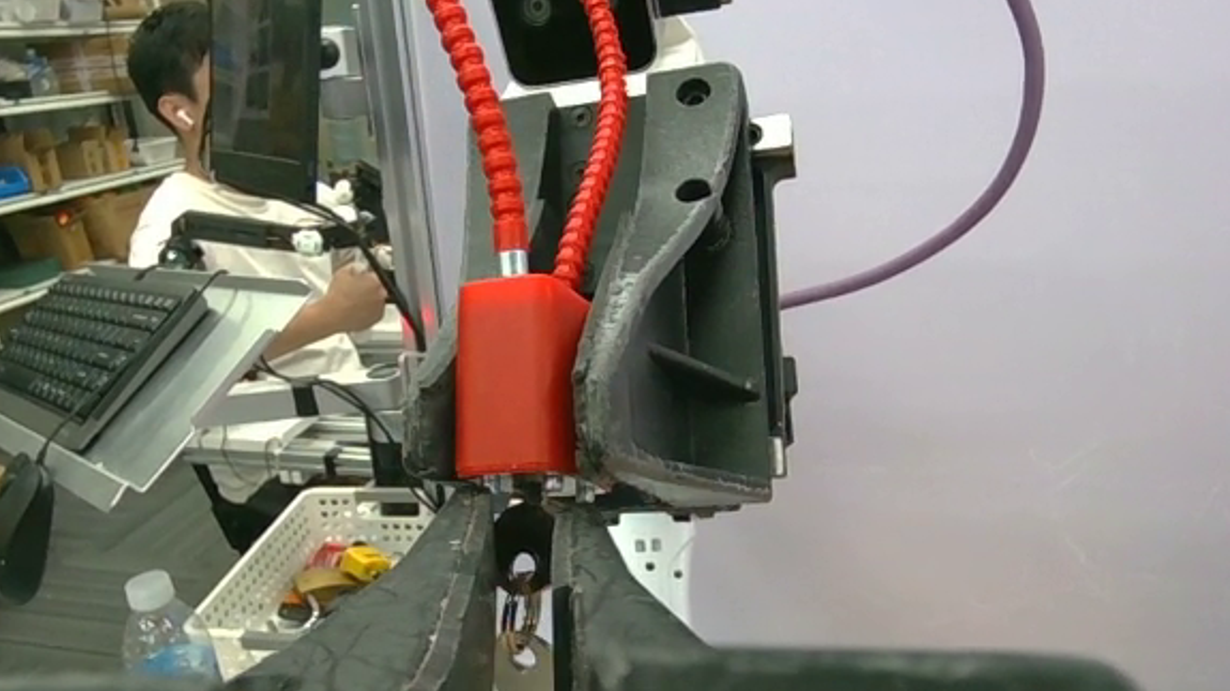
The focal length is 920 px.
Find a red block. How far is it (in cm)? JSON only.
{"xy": [520, 319], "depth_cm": 13.9}
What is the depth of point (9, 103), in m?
3.875
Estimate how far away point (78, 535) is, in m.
3.073
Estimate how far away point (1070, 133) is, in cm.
60.8
